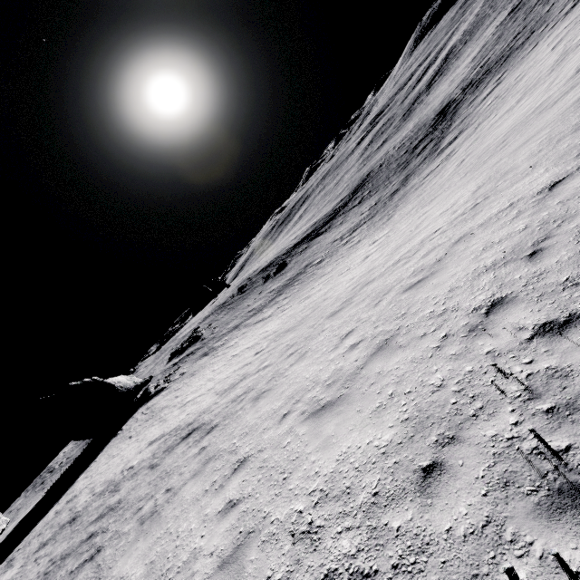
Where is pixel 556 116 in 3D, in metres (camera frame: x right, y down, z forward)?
(9.81, -6.38, 10.66)

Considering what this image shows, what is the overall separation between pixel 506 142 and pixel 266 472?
1716cm

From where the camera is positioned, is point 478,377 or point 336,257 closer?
point 478,377

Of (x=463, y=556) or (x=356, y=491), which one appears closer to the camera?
(x=463, y=556)

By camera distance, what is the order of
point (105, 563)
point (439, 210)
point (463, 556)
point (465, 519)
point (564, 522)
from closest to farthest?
point (564, 522) → point (463, 556) → point (465, 519) → point (105, 563) → point (439, 210)

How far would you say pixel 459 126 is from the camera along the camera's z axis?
27.4 metres

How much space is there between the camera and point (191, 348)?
33.5 metres

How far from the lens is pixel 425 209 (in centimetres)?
1593

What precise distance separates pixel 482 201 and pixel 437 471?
30.1ft

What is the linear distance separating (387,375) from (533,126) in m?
14.1

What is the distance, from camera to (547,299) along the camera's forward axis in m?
3.99

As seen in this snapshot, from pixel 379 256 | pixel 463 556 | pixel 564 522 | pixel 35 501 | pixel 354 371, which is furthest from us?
pixel 35 501

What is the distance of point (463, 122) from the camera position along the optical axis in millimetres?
27016

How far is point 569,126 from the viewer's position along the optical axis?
8828mm

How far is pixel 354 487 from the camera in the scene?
3631 mm

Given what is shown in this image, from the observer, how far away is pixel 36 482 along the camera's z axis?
29.0 metres

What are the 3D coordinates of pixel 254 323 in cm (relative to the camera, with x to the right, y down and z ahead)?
(-319, 295, 2586)

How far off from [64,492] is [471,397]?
24.5 metres

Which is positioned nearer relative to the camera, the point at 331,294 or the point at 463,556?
the point at 463,556

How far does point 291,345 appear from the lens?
39.5 feet

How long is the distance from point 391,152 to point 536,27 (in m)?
19.1

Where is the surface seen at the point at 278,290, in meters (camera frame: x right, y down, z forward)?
(-1.25, 0.05, 32.03)

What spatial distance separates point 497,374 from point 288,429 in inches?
161
